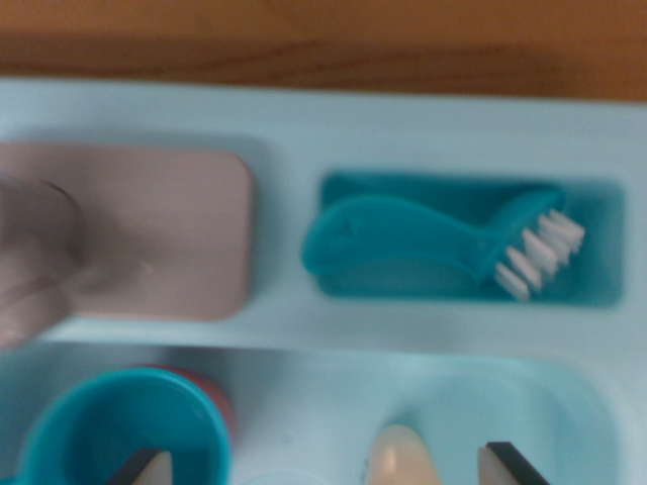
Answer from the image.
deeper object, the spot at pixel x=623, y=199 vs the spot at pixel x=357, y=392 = spot at pixel x=357, y=392
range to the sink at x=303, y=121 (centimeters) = 19.1
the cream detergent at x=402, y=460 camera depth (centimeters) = 19.8
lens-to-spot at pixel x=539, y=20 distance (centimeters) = 29.1
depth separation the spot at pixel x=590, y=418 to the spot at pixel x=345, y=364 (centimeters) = 4.8
